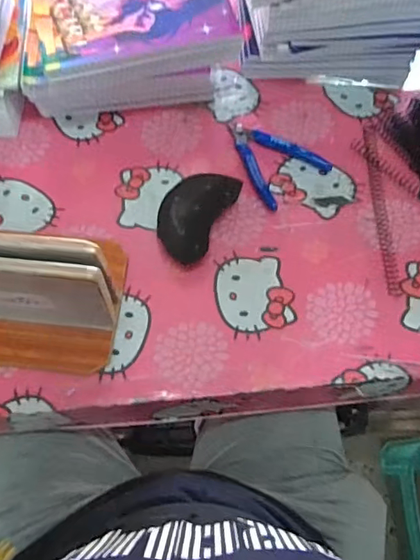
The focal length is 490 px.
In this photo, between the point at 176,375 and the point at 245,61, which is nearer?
the point at 176,375

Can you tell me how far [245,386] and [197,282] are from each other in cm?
11.2

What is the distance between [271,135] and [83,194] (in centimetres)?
21.6

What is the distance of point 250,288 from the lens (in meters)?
0.485

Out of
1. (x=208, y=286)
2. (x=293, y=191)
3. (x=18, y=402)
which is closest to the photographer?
(x=18, y=402)

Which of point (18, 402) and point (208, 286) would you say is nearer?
point (18, 402)

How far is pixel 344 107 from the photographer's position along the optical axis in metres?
0.585

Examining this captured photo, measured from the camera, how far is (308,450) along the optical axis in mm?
497

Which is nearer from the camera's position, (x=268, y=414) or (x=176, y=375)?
(x=176, y=375)

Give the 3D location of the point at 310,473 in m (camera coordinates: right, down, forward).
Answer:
(0.100, 0.192, 0.483)

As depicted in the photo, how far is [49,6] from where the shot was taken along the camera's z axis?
51.2cm

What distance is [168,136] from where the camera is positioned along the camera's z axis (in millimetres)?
559

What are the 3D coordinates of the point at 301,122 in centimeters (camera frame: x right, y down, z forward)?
(10.4, -18.0, 57.1)

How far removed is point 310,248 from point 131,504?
0.965 feet

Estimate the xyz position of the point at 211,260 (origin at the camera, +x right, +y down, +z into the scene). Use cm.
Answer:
(0.2, -1.9, 49.4)

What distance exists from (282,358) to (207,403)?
0.082 metres

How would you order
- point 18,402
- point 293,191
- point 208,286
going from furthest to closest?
point 293,191 → point 208,286 → point 18,402

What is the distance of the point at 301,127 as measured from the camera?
1.856 ft

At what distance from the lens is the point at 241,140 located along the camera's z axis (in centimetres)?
55.5

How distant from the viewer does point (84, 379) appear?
0.441 metres

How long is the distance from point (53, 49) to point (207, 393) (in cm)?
36.7

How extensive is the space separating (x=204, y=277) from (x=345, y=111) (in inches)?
10.63

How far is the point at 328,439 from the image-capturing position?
0.528m
